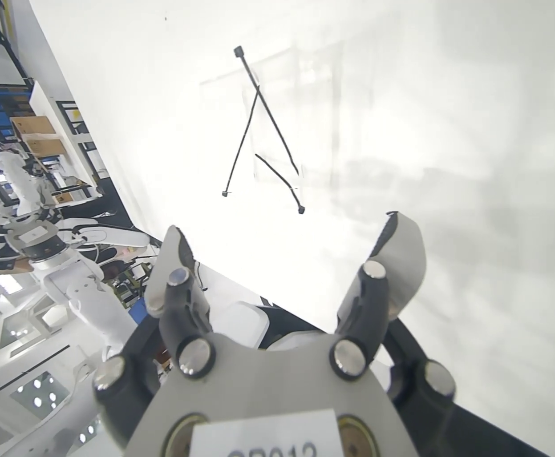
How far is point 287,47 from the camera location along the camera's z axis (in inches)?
5.47

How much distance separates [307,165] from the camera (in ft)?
0.560

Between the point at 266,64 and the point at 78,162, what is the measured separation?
1.689m

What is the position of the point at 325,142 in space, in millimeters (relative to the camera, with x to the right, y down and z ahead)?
(38, -67, 152)

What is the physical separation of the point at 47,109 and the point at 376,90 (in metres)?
1.850

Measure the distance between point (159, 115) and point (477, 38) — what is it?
34.5cm

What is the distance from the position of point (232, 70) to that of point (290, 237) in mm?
170

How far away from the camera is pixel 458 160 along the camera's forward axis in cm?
10.8

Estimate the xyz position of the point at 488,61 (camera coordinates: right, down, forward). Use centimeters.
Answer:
(9.7, -7.7, 8.7)

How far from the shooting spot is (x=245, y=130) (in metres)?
0.199

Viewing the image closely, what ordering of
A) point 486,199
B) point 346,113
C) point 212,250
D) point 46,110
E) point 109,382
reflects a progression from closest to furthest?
point 109,382 < point 486,199 < point 346,113 < point 212,250 < point 46,110

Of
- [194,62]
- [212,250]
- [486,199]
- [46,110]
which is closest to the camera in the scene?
[486,199]

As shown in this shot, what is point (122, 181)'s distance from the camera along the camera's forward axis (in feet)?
1.822

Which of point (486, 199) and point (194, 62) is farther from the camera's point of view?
point (194, 62)

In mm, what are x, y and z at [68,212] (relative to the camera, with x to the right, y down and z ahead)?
(-2132, -175, 2036)

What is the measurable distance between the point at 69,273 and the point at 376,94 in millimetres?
698

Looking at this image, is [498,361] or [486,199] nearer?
[486,199]

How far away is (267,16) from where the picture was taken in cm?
13.8

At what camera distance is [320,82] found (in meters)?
0.136

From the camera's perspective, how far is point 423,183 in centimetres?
12.4

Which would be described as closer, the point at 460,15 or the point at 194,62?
the point at 460,15

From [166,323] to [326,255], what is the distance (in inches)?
6.21

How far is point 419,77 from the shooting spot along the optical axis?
0.104 m
